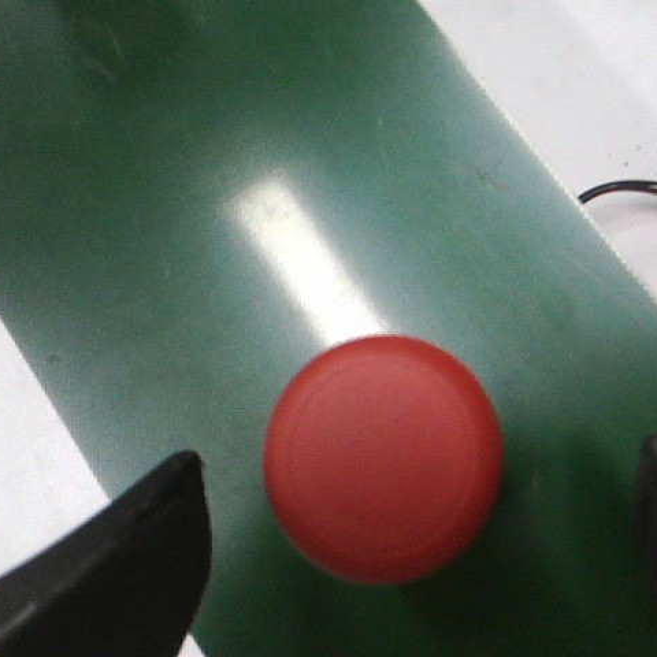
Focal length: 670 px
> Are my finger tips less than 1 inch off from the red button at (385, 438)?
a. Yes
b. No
a
